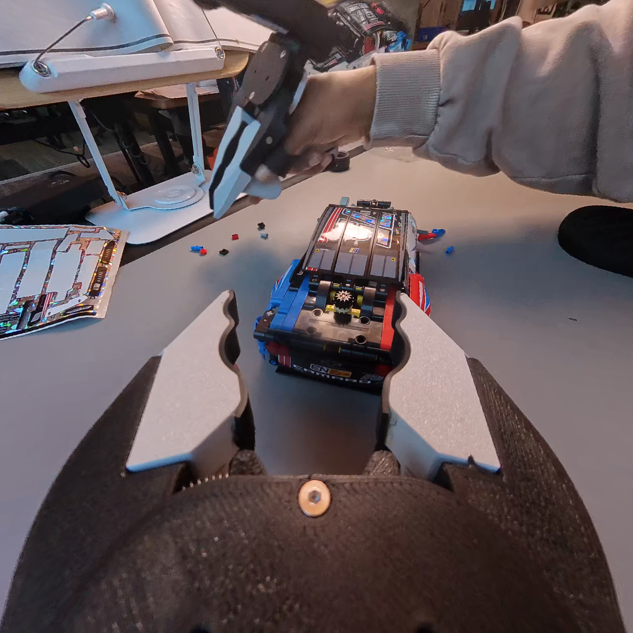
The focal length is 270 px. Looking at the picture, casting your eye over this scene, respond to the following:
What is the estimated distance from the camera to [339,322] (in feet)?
0.571

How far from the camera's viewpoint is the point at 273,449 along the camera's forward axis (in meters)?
0.168

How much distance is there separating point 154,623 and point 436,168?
1.937 feet

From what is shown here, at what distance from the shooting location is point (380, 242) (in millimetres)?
200

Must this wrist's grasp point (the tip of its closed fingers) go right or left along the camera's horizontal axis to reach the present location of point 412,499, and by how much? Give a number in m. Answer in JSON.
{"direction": "right", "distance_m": 0.018}

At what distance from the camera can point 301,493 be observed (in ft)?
0.168

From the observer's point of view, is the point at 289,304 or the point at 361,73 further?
the point at 361,73

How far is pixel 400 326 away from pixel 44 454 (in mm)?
233

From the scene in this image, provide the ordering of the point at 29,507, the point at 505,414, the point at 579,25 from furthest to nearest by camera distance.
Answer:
the point at 579,25, the point at 29,507, the point at 505,414

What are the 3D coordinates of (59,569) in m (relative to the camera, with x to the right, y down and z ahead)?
(-0.043, 0.042, 0.044)

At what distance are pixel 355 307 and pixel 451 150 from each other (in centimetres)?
21.2

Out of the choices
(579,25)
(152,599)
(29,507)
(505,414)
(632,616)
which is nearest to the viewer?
(152,599)

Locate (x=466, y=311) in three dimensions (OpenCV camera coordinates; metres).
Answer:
(0.137, -0.005, 0.242)

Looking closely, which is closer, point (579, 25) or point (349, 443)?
point (349, 443)

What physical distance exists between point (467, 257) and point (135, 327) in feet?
1.142

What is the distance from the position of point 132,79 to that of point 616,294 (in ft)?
1.741

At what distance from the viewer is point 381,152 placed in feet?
1.801

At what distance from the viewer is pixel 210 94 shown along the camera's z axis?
4.529 feet

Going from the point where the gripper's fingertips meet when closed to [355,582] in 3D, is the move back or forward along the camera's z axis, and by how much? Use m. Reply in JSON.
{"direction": "back", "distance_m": 0.112}

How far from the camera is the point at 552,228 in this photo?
0.331m

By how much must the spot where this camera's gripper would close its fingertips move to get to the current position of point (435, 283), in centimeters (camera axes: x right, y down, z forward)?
(12.1, -1.9, 11.8)

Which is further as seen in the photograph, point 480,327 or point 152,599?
point 480,327

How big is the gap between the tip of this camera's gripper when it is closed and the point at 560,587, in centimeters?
13.0

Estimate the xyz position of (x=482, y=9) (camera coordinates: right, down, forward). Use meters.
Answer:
(1.910, -3.545, 3.062)

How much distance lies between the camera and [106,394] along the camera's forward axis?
0.649ft

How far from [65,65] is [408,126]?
0.318 metres

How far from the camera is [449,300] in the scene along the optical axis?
253mm
